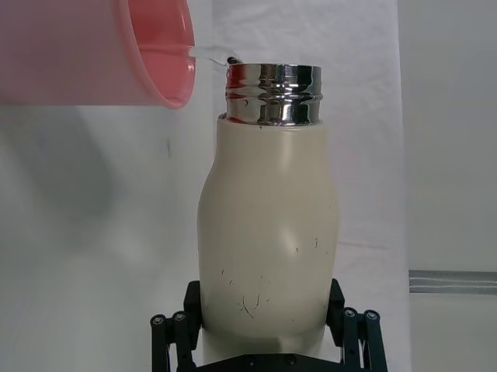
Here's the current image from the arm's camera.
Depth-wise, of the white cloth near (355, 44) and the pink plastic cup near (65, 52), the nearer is the pink plastic cup.
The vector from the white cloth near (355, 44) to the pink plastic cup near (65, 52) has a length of 50 cm.
